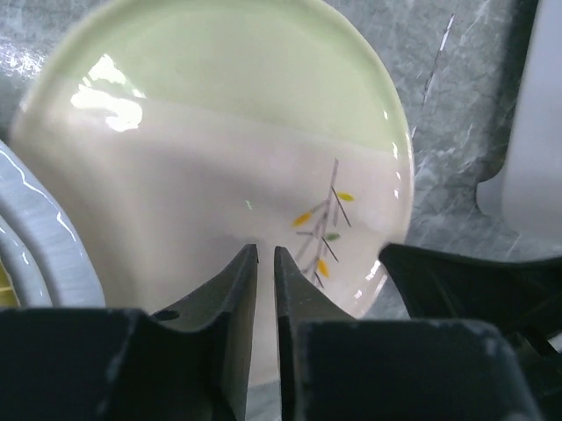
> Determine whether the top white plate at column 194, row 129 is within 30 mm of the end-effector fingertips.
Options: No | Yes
No
